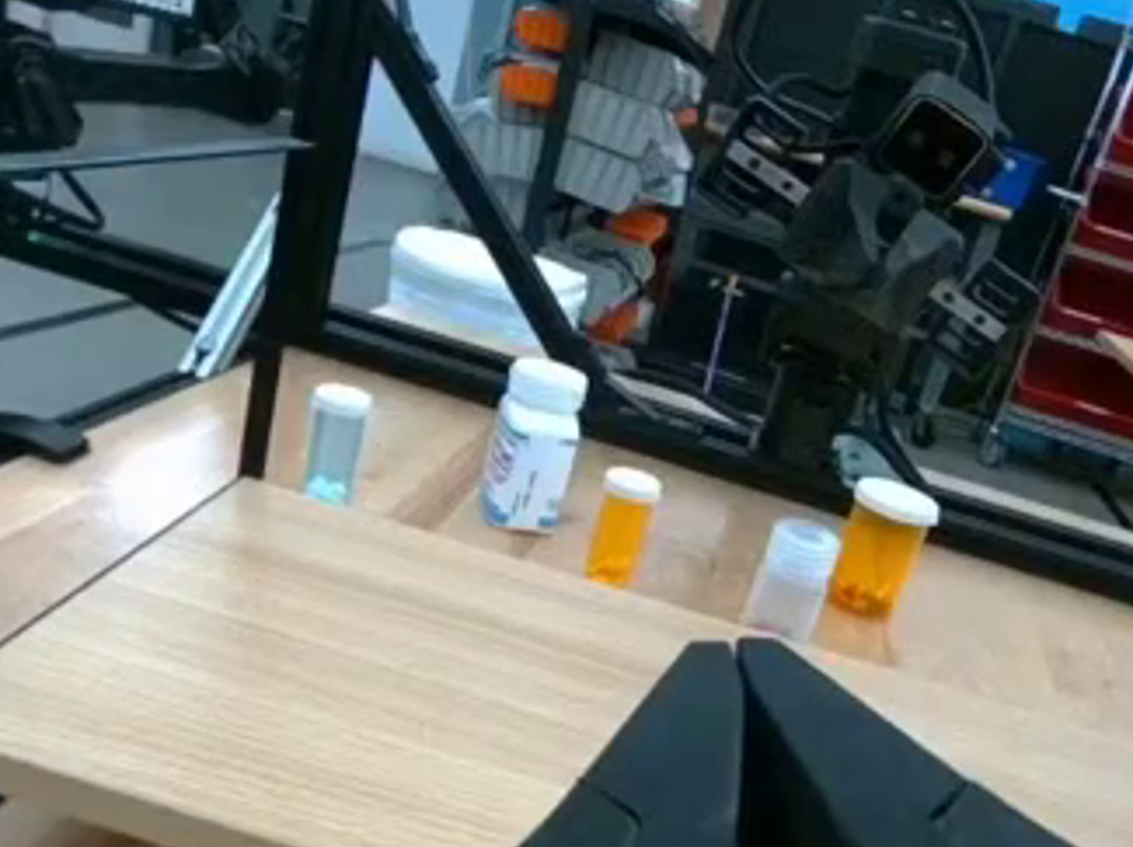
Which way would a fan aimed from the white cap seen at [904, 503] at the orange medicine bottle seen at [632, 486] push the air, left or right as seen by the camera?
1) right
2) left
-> 2
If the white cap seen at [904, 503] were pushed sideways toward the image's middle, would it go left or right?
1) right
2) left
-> 2
